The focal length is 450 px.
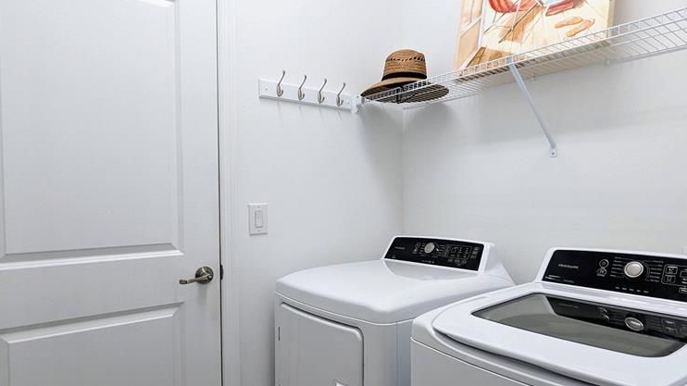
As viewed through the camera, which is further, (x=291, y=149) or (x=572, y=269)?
(x=291, y=149)

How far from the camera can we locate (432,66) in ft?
7.08

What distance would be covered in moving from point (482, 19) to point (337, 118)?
74 cm

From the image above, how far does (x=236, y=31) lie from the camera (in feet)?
5.97

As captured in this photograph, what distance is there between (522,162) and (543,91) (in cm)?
28

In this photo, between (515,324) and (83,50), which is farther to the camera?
(83,50)

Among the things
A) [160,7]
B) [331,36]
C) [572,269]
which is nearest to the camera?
[572,269]

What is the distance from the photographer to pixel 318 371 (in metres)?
1.46

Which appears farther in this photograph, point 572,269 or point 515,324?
point 572,269

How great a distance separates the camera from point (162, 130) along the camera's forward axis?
1.68 meters

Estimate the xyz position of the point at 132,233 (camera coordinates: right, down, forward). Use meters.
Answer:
(-0.72, 0.14, 1.61)

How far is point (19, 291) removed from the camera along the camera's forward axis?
56.7 inches

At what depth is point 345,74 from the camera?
213 cm

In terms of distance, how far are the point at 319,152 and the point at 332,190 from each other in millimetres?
182

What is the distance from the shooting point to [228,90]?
1.79 metres

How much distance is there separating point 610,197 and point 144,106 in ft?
5.37

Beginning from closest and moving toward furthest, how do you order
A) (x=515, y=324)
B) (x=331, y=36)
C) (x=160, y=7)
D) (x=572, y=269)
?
(x=515, y=324) → (x=572, y=269) → (x=160, y=7) → (x=331, y=36)

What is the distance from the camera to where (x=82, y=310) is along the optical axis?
60.0 inches

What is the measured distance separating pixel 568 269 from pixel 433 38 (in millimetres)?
1277

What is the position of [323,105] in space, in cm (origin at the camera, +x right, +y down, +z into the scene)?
(-8, -39, 205)

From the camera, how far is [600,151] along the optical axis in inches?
59.9

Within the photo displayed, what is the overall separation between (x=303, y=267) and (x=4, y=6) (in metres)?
1.32

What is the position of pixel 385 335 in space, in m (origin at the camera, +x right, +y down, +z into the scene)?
(0.12, 0.40, 1.24)
